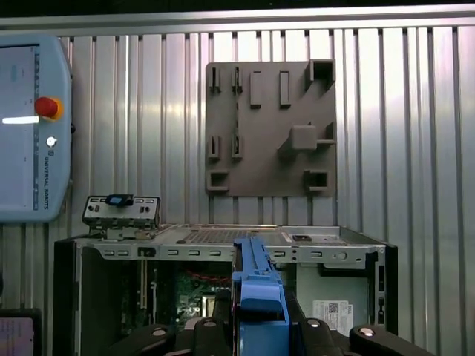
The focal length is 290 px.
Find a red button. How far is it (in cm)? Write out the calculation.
Position in the image: (46, 107)
Edge pixels: (46, 97), (46, 116)
Apparent size = 116 − 97 = 19 px
Physical size ≈ 2.8 cm
Distance from the camera = focal length × physical size / apparent size = 290 × 2.8 / 19 = 42.7 cm
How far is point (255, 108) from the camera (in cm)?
46.9
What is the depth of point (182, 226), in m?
0.435
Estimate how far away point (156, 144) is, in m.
0.483
